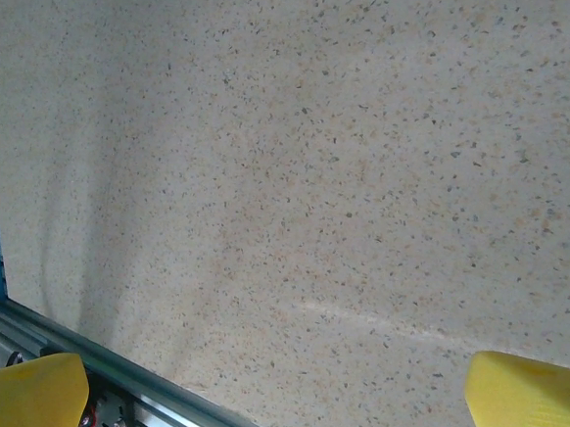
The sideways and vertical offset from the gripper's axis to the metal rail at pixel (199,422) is 7.0 centimetres to the left and 26.0 centimetres down.
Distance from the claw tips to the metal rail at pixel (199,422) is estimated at 32.5 centimetres.
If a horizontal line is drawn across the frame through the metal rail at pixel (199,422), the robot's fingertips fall above it.
